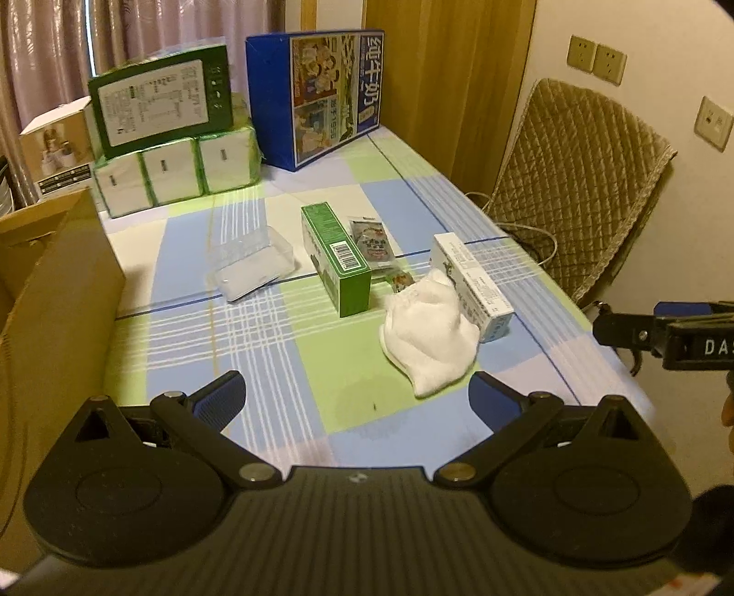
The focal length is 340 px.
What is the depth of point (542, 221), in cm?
80.1
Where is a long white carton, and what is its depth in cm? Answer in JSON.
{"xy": [472, 284], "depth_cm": 31.5}
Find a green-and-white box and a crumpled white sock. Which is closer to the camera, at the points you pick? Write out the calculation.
Green-and-white box: at (160, 101), depth ~ 35.3 cm
Crumpled white sock: at (429, 334), depth ~ 27.3 cm
Depths: 27.3 < 35.3
Answer: crumpled white sock
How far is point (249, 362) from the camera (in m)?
0.288
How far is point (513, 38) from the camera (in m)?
0.674
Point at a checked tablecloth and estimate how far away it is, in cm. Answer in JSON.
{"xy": [275, 348], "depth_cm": 30.1}
